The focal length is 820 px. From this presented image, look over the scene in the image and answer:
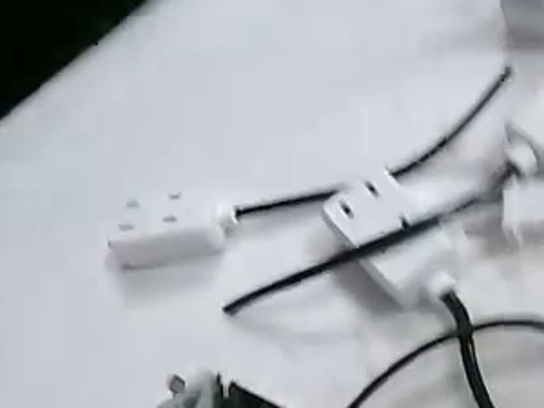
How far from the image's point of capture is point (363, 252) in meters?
0.277

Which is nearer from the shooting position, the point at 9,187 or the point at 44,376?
the point at 44,376

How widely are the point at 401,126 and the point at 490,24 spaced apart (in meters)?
0.051

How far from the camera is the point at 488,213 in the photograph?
0.272m

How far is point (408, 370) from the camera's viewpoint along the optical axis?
0.260 m

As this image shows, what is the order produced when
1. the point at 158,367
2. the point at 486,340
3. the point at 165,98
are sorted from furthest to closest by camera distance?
1. the point at 165,98
2. the point at 158,367
3. the point at 486,340

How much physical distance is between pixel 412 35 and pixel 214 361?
146mm

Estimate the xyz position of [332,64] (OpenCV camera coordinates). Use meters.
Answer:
(0.024, -0.056, 0.333)

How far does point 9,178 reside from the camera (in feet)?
1.274

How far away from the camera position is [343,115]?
0.318 metres

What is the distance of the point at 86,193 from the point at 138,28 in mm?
88

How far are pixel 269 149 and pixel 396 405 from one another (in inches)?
4.59

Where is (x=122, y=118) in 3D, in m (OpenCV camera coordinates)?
(-0.067, -0.038, 0.371)

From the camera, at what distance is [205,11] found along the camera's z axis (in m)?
0.379

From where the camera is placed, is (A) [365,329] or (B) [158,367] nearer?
(A) [365,329]

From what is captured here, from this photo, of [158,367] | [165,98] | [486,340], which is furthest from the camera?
[165,98]

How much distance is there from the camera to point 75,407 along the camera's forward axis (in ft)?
1.019

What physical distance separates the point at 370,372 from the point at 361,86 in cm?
11.5

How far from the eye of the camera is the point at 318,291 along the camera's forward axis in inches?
11.29

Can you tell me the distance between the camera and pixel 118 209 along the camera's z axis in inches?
13.56

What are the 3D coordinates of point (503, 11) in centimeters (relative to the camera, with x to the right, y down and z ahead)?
(8.5, -7.0, 30.8)

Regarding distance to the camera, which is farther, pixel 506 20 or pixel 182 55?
pixel 182 55

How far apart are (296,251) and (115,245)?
74 millimetres
